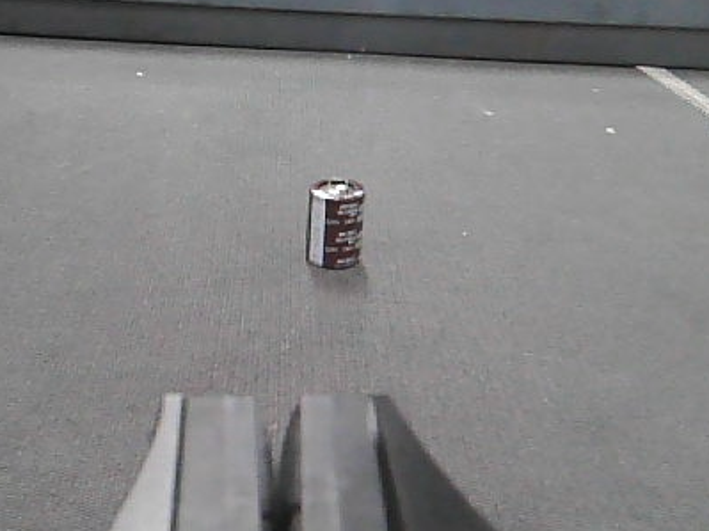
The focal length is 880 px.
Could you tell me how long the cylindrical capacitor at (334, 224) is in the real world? 4.9cm
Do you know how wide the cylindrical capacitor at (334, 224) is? 2.9cm
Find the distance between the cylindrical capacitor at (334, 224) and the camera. 47.2cm
